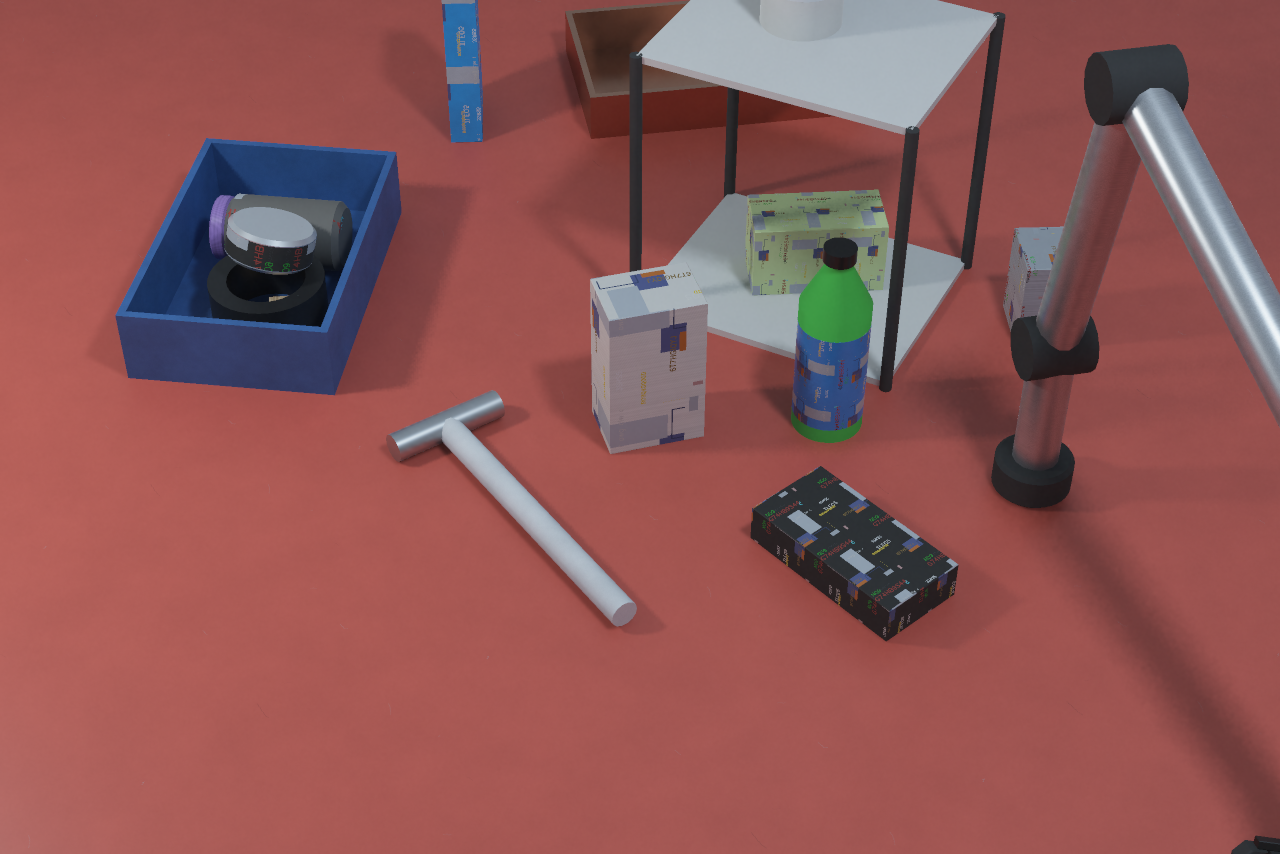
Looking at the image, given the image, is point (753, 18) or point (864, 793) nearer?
point (864, 793)

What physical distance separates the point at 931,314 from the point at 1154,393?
0.228m

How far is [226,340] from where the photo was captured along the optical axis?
6.258ft

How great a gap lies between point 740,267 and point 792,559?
424 mm

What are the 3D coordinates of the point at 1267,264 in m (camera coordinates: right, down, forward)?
(0.638, -0.165, 2.095)

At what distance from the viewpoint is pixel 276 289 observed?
204.5 centimetres

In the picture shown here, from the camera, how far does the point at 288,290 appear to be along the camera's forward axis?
2.043m

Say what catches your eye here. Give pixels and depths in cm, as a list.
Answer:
- bottle [832,348]: 181.4 cm

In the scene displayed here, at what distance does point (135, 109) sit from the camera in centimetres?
230.8

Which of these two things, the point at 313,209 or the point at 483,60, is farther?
the point at 483,60

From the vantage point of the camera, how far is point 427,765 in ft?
5.251

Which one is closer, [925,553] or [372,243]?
[925,553]

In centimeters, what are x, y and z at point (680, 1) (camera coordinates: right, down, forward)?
(4.7, -49.3, 238.8)

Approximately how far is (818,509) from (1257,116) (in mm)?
868

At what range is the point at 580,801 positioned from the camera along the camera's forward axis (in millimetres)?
1574

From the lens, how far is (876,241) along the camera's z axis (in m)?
2.008

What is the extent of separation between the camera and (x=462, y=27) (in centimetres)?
216.6

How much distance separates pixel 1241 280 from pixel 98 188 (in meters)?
1.265
